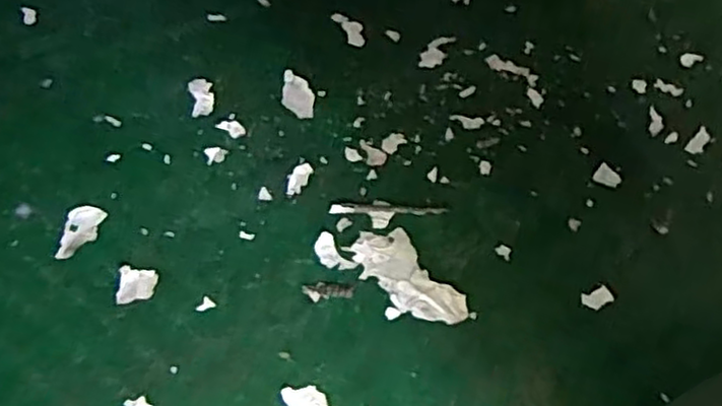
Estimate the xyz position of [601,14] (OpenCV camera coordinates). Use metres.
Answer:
(0.244, -0.191, 0.741)

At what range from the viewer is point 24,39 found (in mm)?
706

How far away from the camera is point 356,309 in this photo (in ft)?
1.857

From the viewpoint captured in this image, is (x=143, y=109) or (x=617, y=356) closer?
(x=617, y=356)

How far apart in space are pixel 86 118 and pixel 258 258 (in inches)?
8.42

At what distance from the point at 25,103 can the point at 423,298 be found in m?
0.403

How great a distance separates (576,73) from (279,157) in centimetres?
30.3

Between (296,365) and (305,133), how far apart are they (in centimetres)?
21.8

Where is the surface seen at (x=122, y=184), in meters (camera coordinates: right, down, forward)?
(-0.203, -0.016, 0.616)

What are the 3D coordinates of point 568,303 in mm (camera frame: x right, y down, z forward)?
(164, 80, 576)

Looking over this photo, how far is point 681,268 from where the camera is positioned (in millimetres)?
596

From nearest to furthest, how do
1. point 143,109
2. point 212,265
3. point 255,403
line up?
1. point 255,403
2. point 212,265
3. point 143,109

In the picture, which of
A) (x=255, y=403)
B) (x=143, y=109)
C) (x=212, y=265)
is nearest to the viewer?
(x=255, y=403)

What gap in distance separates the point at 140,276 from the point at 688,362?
424 millimetres

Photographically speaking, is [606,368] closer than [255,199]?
Yes

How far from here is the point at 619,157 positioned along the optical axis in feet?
2.170

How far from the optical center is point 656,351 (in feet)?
1.815

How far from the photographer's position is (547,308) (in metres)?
0.573

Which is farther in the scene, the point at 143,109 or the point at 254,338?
the point at 143,109

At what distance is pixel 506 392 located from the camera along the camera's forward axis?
0.537 m

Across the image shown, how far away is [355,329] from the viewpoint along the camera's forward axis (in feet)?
1.827

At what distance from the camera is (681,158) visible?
0.662 m

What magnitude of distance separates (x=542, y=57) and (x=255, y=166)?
0.306 meters
